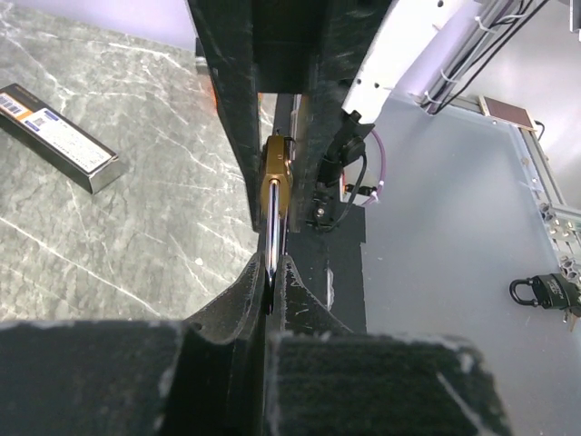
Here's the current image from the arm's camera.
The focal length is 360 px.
Looking through the camera, the black padlock located at (546, 292) is about 554 mm away.
Relative to the camera, the point at (212, 69) sits at a depth of 131 mm.
The photo places the point at (505, 390) at a depth of 472 mm.
Along the camera's viewing axis, the point at (101, 68) is 591 mm out.
Between the point at (133, 245) and the point at (278, 28), the nearer to the camera turns out to be the point at (278, 28).
Between the point at (133, 245) and the point at (345, 95), the distance is 384 mm.
The estimated depth of the point at (345, 95) from the camera is 145 mm.
